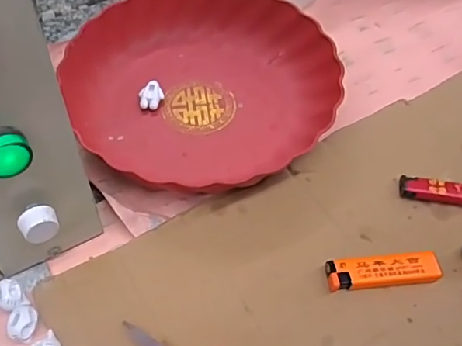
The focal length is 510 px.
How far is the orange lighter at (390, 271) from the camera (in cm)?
37.8
